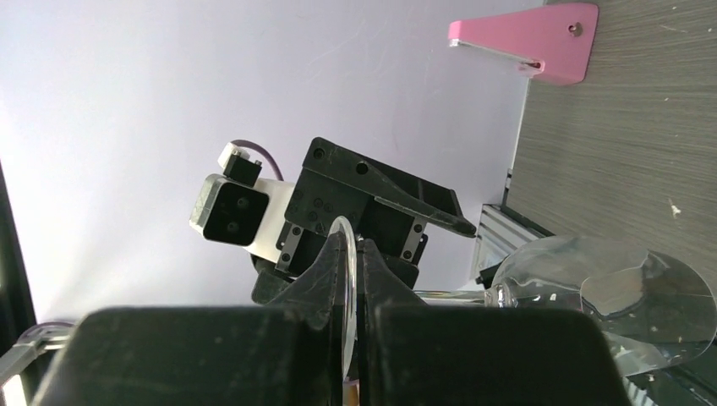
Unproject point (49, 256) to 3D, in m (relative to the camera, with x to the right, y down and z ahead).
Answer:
(-0.587, 0.099, 0.683)

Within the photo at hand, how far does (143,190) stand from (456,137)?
2.033 ft

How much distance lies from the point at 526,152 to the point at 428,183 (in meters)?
0.50

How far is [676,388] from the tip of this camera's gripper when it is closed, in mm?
460

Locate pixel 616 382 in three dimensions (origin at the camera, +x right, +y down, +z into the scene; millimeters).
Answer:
(22, 15, 31)

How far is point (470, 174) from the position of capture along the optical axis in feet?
2.59

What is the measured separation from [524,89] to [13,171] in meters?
0.96

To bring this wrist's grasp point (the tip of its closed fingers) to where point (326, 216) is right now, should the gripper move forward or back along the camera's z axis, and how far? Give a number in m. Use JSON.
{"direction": "forward", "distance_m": 0.097}

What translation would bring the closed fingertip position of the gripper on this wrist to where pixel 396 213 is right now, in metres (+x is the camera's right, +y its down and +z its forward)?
(0.028, -0.010, 0.107)

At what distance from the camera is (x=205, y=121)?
26.08 inches

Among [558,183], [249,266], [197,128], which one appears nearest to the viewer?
[558,183]

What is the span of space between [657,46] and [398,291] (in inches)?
20.65

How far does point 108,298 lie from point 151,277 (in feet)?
0.31

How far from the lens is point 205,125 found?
66.4 centimetres

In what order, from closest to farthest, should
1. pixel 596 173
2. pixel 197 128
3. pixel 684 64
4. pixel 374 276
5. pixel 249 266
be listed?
pixel 374 276, pixel 684 64, pixel 596 173, pixel 197 128, pixel 249 266

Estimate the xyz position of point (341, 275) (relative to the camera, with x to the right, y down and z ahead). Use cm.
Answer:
(-0.5, 2.0, 10.1)

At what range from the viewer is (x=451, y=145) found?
0.76m

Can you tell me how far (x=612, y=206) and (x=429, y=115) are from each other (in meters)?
0.37

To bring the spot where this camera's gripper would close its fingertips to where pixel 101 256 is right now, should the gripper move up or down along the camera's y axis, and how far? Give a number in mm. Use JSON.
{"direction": "down", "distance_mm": 85}

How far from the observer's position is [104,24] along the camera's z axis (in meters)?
0.59

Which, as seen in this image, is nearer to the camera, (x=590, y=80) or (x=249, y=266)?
(x=590, y=80)

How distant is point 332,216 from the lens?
24.6 cm

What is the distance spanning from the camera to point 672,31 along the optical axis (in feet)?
1.35

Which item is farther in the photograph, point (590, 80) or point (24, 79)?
point (24, 79)

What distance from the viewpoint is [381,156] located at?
742 mm

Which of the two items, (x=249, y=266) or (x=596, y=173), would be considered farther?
(x=249, y=266)

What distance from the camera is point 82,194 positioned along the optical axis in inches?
26.01
